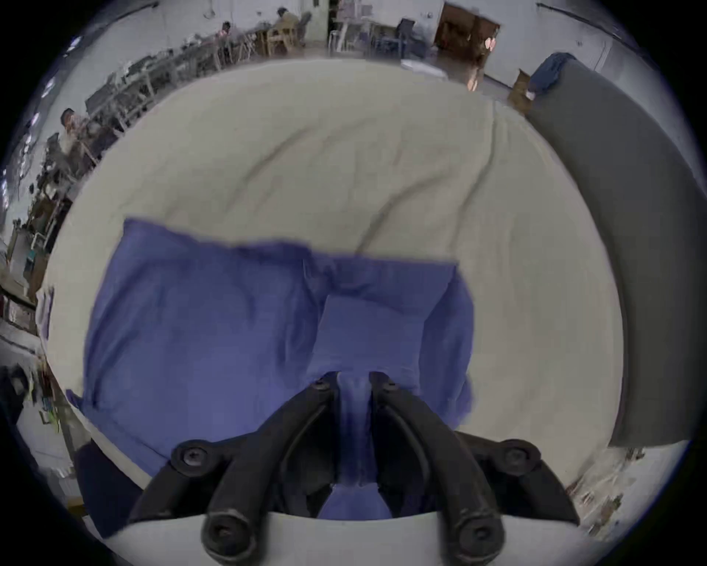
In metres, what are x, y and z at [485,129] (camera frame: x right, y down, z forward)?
(0.354, -0.414, 0.387)

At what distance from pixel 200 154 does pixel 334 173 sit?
27.0 centimetres

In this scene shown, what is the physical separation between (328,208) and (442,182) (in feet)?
0.592

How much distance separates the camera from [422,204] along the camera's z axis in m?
0.255

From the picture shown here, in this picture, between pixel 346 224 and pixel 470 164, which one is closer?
pixel 346 224

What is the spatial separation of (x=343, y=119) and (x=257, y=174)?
0.672ft

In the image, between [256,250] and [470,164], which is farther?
[470,164]

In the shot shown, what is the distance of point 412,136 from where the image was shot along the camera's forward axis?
316mm

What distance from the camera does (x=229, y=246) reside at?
206 millimetres

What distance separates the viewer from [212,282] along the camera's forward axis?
21.2 cm

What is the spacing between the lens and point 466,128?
366 mm

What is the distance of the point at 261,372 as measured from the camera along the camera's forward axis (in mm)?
188

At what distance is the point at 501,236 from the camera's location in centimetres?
25.1

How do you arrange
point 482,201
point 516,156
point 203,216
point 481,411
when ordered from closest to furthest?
point 481,411 < point 203,216 < point 482,201 < point 516,156

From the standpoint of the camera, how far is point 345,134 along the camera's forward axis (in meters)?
0.299

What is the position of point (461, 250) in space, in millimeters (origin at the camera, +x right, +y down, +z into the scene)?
(134, -40, 235)

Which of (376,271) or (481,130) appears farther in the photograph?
(481,130)

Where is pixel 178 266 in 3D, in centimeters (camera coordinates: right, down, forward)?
(-23.0, -2.1, 21.2)

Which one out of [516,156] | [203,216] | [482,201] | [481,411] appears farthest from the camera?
[516,156]

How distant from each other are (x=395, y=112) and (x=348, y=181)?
0.892 feet

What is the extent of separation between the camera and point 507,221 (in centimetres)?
26.4

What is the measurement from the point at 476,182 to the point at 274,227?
1.055ft

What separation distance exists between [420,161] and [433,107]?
0.973ft
